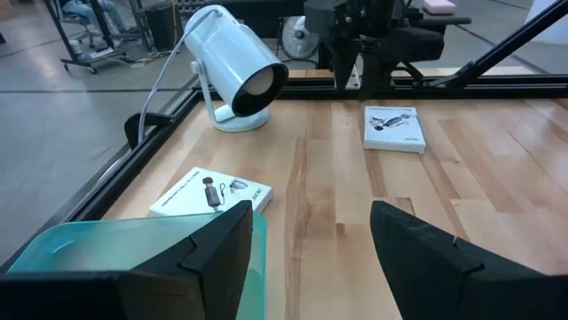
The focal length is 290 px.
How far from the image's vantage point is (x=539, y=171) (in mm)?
374

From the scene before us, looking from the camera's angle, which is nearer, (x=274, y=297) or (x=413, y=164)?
(x=274, y=297)

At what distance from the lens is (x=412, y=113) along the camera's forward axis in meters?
0.484

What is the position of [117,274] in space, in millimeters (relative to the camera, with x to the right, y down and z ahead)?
(-21, 14, 35)

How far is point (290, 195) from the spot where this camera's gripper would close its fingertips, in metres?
0.252

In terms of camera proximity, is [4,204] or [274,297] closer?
[274,297]

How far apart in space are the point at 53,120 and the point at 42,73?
5.403 feet

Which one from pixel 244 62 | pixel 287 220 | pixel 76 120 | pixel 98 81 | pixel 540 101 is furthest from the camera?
pixel 98 81

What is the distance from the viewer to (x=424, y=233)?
0.252ft

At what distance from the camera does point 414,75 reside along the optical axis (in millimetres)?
569

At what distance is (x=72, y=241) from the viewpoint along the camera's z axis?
24.2cm

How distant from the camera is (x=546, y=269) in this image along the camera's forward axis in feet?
0.858

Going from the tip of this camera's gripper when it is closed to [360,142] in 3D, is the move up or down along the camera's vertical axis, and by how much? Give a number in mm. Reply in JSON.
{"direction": "up", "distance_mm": 51}

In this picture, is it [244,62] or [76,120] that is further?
[76,120]

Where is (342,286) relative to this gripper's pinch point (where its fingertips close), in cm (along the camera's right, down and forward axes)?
(4.0, 9.3, 15.0)

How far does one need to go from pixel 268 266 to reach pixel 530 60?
12.064ft

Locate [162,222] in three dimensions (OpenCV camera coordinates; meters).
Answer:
(-0.109, 0.053, 0.252)

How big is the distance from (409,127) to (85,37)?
462.4 cm

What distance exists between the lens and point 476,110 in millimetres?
520

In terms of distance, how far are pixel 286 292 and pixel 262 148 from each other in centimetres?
24.2

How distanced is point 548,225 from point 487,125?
0.222 m

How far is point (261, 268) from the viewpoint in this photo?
0.895ft

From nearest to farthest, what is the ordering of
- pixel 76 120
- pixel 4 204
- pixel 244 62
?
pixel 244 62
pixel 4 204
pixel 76 120

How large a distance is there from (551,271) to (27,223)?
222.7 cm

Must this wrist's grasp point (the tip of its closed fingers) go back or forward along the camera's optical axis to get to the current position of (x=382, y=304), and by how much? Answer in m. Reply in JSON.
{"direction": "forward", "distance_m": 0.135}

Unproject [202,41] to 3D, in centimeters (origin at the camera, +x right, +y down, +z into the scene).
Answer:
(-12.8, -18.5, 43.7)

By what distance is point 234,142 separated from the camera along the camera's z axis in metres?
0.472
